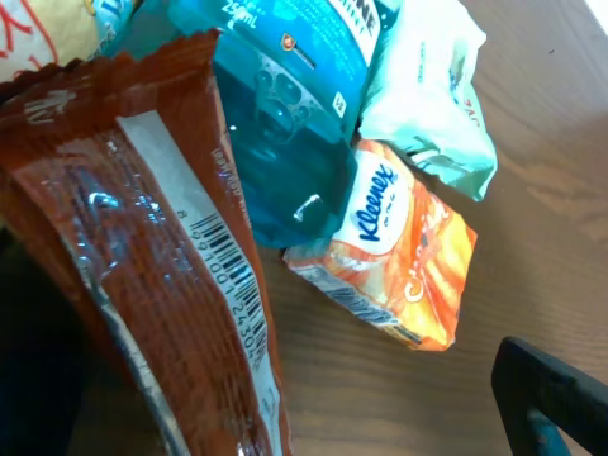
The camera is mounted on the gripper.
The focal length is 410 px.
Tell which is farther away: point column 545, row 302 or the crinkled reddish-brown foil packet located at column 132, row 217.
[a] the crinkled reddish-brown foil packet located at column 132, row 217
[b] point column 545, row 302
[b]
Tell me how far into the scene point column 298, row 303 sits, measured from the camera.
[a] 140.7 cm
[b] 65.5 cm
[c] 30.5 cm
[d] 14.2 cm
[d]
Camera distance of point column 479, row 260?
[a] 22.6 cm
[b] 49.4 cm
[a]
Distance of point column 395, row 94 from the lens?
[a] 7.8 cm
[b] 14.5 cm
[b]
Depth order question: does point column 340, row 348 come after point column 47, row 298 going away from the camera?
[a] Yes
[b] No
[a]
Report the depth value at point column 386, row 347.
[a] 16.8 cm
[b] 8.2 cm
[a]
